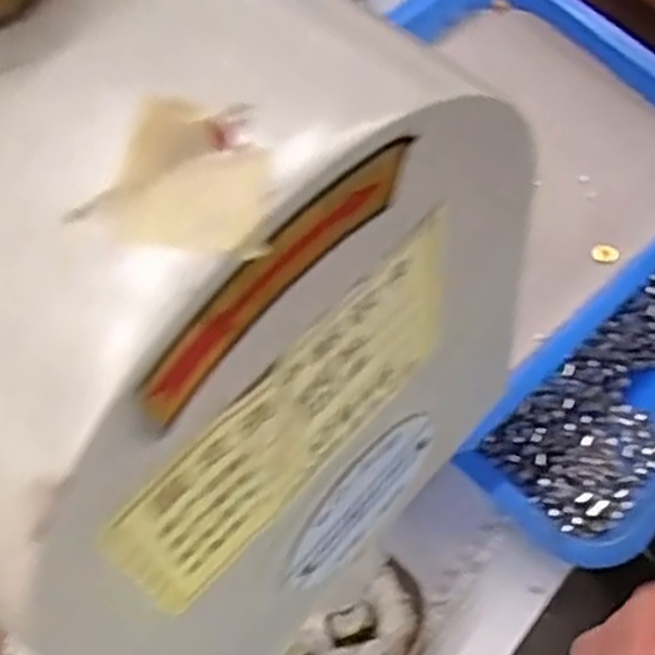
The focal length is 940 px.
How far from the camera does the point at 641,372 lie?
0.505 metres

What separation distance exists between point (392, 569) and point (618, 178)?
25.4 centimetres

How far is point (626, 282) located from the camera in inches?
18.78

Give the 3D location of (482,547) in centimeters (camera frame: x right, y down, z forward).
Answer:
(8.1, 11.4, 47.6)

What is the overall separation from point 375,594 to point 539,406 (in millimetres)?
132

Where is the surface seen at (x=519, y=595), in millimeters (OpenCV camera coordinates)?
(98, 137, 463)

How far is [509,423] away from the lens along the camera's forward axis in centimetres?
49.5

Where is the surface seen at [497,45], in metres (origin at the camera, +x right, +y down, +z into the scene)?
(0.105, -0.171, 0.577)

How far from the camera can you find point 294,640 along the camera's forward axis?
1.535 feet

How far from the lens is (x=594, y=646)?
31.8 centimetres

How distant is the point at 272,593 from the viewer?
47.2 cm

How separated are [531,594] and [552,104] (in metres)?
0.279

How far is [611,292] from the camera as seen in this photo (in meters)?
0.478

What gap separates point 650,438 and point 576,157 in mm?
166

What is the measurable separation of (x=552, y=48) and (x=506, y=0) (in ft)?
0.135

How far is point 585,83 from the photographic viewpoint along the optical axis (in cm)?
54.7

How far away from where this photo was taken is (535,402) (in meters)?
0.501
